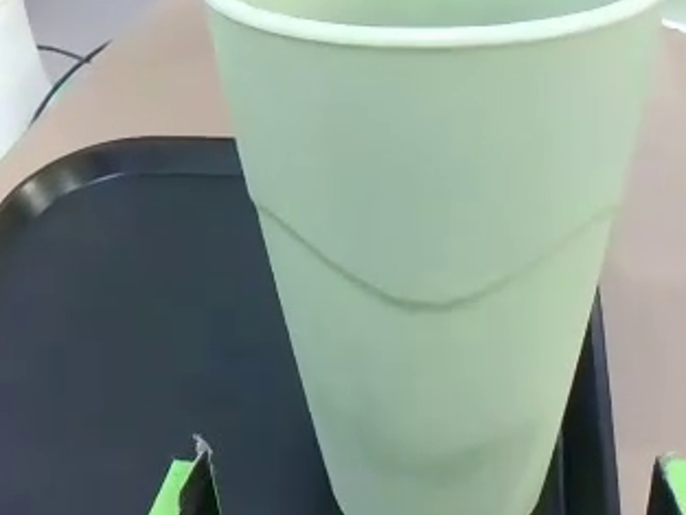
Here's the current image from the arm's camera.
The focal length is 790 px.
Q: Judging from the image, how far is the point at (452,58) from the point at (389,169), in centimeters? Reply in plain English.
A: The direct distance between the point at (452,58) and the point at (389,169) works out to 2.2 centimeters.
Q: I'd like to know which is nearer the camera: the point at (430,356) or the point at (531,233). Reply in plain English.
A: Out of the point at (430,356) and the point at (531,233), closest to the camera is the point at (531,233).
Q: camera to the point at (452,58) distance pls
I need it in centimeters. Reply in plain English.
A: The estimated depth of the point at (452,58) from the camera is 10.6 centimeters.
Q: Which is more close to camera, the point at (419,154) or the point at (253,404)? Reply in plain English.
A: In this photo, of the point at (419,154) and the point at (253,404), the one closer to the camera is the point at (419,154).
Q: How far into the scene is the point at (106,476), counting from the camera, in centimeters? Reply in plain English.
A: The distance from the camera to the point at (106,476) comes out to 24.5 centimeters.
Q: What's the camera's distance to the point at (389,169), in centimeters? Reply in plain English.
A: The distance from the camera to the point at (389,169) is 12.1 centimeters.
Q: Straight-line distance, the point at (531,233) to the point at (430,356), in centimeters? Reply in plain English.
A: The direct distance between the point at (531,233) and the point at (430,356) works out to 3.4 centimeters.
